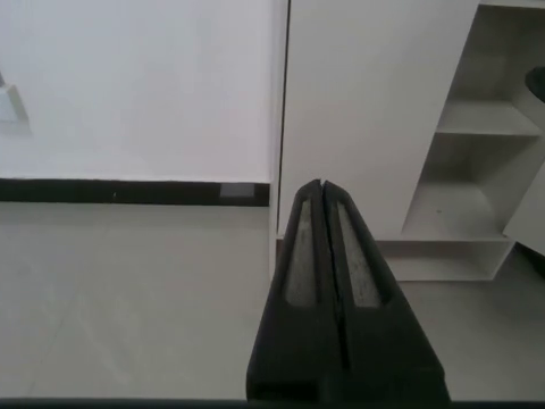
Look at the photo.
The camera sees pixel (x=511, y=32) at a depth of 56.2cm.
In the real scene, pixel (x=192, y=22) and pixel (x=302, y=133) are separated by 27.6cm, point to point.
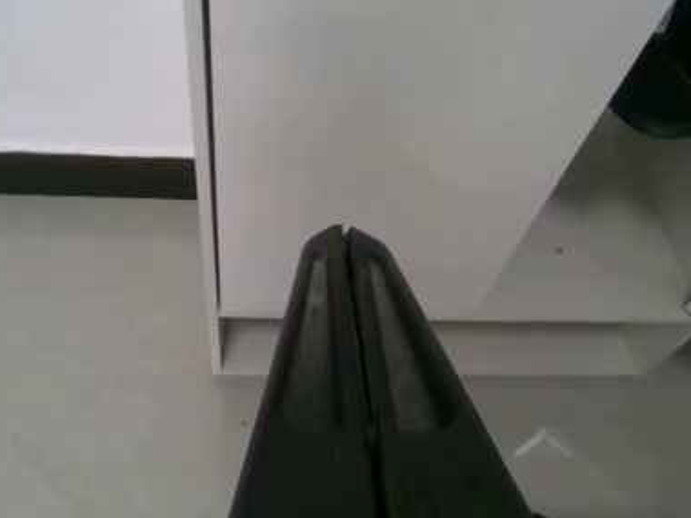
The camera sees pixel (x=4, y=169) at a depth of 53.8cm.
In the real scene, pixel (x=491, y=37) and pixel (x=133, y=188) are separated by 41.2cm, point to point.
